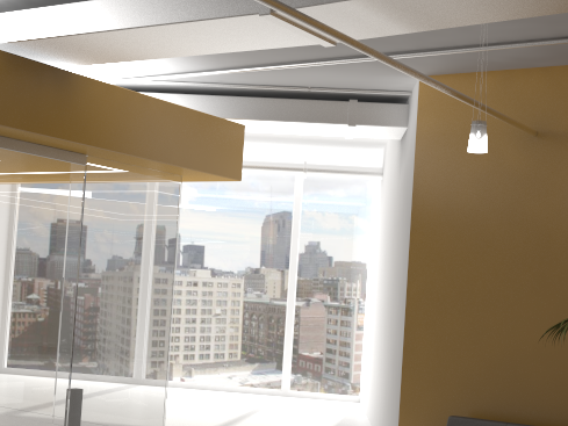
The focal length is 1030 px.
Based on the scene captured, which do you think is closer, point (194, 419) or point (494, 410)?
point (494, 410)

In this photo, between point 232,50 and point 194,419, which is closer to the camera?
point 232,50

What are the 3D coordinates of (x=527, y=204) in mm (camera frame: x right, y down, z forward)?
(2556, -79, 11220)

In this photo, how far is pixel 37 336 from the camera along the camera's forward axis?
10.5m

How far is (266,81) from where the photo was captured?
1273cm

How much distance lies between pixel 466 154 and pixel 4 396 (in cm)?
562

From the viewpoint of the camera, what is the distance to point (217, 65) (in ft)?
39.3

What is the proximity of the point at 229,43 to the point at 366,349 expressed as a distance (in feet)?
35.2

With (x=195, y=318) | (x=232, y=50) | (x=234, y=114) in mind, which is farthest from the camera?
(x=195, y=318)

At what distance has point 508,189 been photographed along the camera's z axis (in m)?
11.4

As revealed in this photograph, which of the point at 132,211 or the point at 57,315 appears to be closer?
the point at 57,315

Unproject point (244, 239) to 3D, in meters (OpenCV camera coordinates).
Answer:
(-0.77, 0.52, 20.01)

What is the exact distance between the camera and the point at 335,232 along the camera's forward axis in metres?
20.0

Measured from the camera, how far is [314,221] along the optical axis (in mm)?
20022

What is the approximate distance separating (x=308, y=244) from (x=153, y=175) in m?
8.16

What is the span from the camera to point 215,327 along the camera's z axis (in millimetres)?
19878

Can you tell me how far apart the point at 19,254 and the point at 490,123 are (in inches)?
207

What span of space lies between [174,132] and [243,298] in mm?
8647

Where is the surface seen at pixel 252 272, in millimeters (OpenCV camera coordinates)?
(-611, 1148, 19958)

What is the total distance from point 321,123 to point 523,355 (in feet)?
12.9

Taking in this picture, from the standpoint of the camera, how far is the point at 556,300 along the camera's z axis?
11.0 m

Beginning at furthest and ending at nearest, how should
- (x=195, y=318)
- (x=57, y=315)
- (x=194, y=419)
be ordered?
1. (x=195, y=318)
2. (x=194, y=419)
3. (x=57, y=315)

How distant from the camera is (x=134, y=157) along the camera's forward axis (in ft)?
36.5
